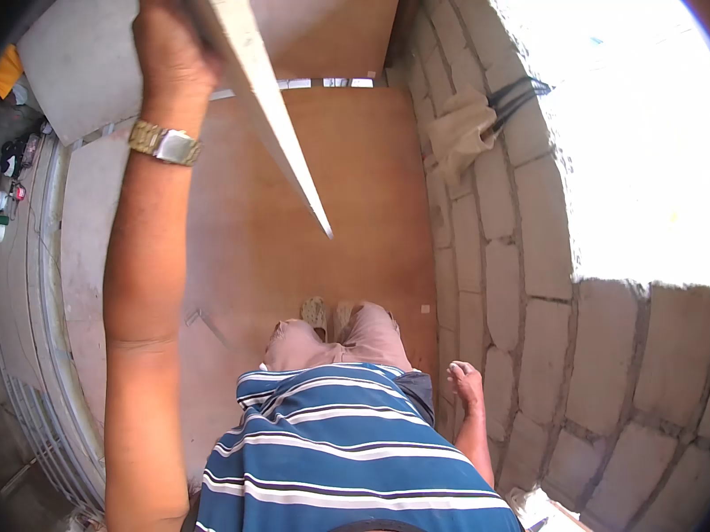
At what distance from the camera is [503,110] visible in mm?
696

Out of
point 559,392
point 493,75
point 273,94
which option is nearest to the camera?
point 273,94

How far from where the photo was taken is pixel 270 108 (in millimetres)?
198

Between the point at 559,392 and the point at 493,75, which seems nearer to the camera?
the point at 559,392

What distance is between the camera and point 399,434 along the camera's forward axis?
258 millimetres

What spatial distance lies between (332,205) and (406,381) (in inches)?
40.25

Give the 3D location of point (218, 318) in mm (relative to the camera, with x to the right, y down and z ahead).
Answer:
(-683, 254, 1232)

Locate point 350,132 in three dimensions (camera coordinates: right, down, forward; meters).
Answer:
(-0.023, -0.721, 1.348)

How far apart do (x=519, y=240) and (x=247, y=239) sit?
1.139 m

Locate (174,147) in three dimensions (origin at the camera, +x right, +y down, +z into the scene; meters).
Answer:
(-0.123, -0.083, 0.144)

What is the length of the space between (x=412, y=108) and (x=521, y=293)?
122.0 cm

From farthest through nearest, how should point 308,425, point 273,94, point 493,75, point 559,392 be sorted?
point 493,75, point 559,392, point 308,425, point 273,94

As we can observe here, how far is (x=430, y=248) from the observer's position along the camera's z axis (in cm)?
140.9

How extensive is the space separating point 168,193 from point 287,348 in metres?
0.576

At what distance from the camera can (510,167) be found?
753 mm

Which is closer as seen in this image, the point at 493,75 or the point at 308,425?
the point at 308,425

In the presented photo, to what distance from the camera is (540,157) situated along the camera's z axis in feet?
2.027

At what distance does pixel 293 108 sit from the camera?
1287 millimetres

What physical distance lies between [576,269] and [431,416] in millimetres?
525

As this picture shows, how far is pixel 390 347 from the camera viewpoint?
646 mm

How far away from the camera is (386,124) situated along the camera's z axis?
1.356 m

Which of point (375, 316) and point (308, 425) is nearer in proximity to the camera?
point (308, 425)

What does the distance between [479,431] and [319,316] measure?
36.46 inches
